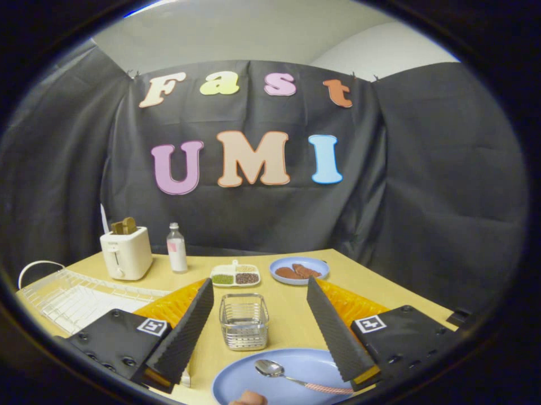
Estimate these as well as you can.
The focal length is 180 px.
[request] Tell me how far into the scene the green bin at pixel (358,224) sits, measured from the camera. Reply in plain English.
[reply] This photo doesn't show any green bin.
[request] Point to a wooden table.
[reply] (293,320)
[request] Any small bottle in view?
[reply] yes
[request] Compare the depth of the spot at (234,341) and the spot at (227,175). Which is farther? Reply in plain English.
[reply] The more distant is the spot at (227,175).
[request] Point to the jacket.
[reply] I don't see the jacket anywhere in the frame.
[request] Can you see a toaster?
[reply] yes
